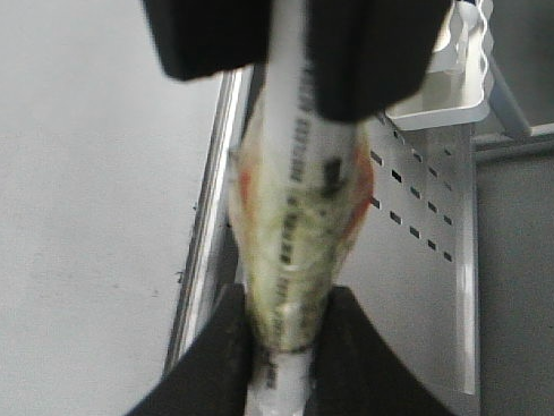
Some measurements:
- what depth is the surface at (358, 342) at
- 3.6 inches
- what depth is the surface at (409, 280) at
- 19.3 inches
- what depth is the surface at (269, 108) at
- 3.0 inches
